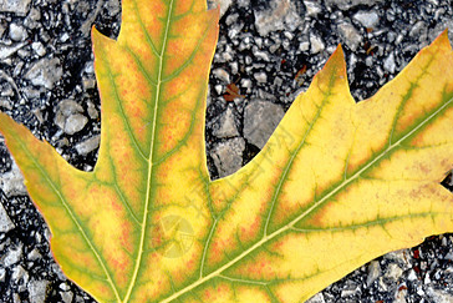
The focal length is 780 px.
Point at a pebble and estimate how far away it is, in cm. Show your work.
Position in the image: (260, 121)
Edges: (252, 142), (268, 101)
Span in the image = √((268 − 252)² + (142 − 101)²) = 44 px
Real span ≈ 1.0 cm
Distance from the camera = focal length × real span / span in the image = 780 × 1.0 / 44 = 17.7 cm
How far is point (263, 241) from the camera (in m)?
0.149
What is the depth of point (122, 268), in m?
0.151
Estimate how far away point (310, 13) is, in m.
0.180
